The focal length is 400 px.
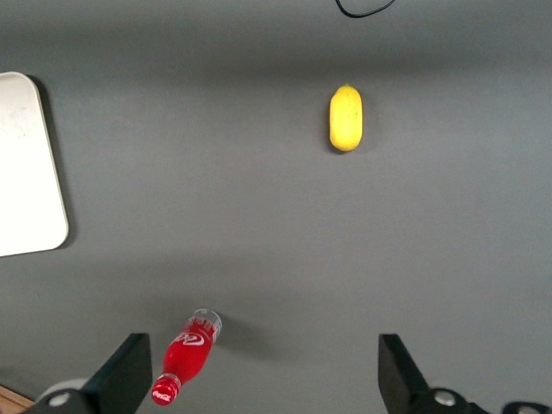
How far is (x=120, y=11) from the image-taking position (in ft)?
1.810

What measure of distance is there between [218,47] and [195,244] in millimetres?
283

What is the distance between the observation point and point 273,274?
0.598 meters

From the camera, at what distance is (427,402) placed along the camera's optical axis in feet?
0.329

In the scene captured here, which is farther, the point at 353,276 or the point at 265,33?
the point at 353,276

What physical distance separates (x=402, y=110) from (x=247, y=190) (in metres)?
0.246

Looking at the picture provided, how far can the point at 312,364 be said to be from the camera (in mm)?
617

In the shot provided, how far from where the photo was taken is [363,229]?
0.581m

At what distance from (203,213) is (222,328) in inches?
7.11

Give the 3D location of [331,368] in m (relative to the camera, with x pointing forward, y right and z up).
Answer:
(0.616, 0.085, -0.250)

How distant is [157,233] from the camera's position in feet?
1.959

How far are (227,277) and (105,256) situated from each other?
0.186 metres

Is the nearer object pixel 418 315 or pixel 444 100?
pixel 444 100

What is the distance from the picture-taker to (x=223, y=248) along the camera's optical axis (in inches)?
23.48

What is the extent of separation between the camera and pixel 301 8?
0.539 m

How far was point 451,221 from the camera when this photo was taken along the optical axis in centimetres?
57.2

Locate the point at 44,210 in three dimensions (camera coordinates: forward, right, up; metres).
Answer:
(0.597, -0.339, -0.005)

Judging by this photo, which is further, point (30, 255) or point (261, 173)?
point (30, 255)

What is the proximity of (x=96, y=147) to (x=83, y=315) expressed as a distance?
25.8 cm

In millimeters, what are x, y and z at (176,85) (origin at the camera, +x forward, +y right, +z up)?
(564, -139, 170)

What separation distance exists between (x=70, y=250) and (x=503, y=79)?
0.666m
